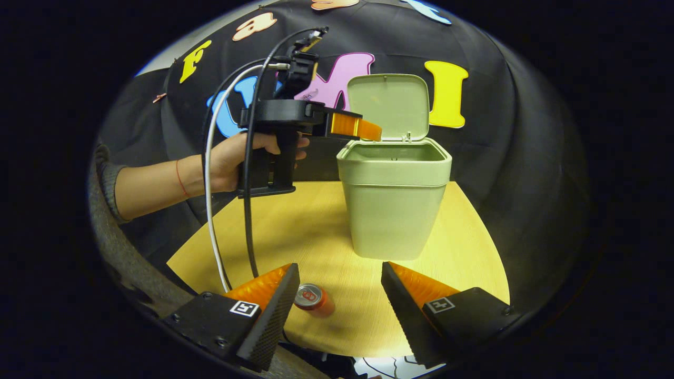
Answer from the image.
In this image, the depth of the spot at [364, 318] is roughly 0.249 meters.
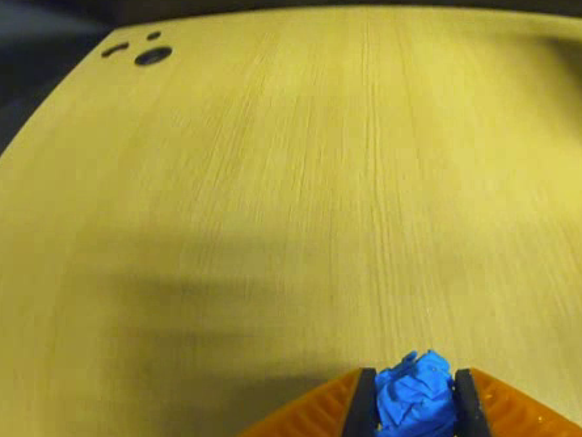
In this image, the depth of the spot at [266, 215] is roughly 0.308 meters.
